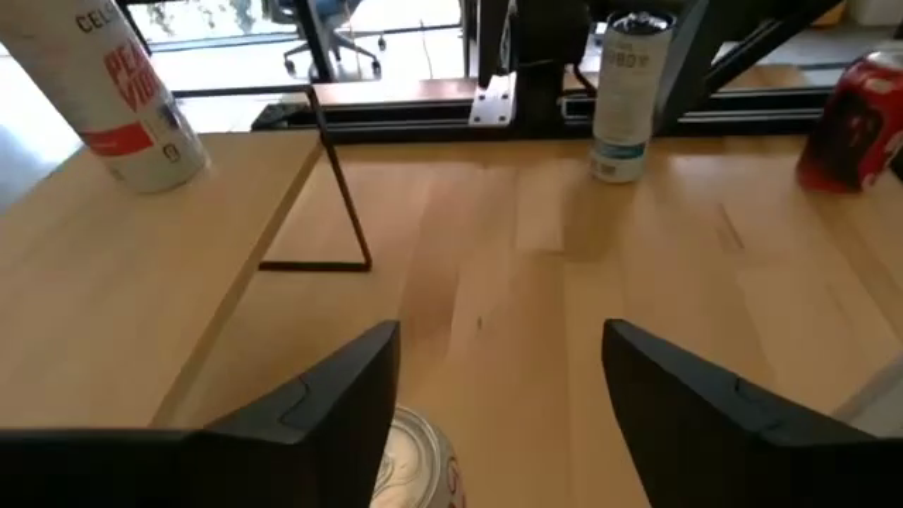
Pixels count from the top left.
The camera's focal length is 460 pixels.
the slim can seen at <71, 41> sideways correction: Left 20 centimeters
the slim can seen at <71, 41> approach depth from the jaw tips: 15 centimeters
